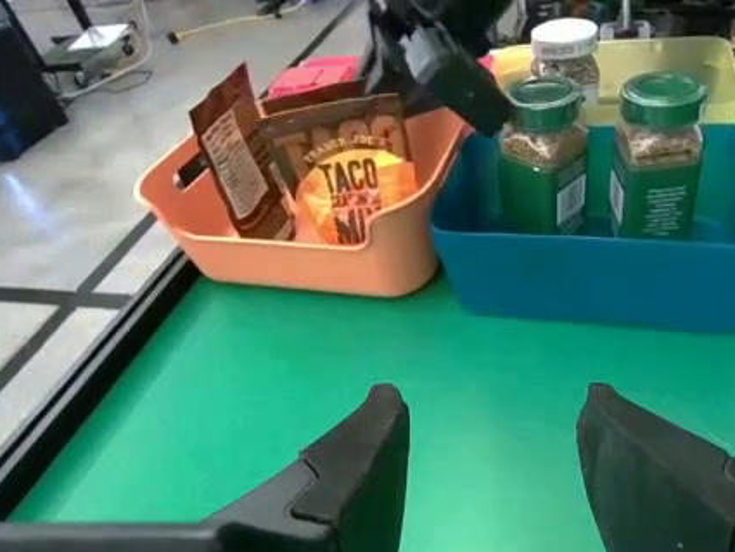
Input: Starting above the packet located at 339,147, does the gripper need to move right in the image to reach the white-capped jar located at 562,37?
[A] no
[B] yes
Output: [B]
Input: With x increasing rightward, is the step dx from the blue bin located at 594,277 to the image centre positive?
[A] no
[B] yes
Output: [A]
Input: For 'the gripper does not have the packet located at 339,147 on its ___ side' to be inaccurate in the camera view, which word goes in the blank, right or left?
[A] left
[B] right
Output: [A]
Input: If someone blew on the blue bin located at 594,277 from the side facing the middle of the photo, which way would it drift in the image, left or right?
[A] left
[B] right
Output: [B]
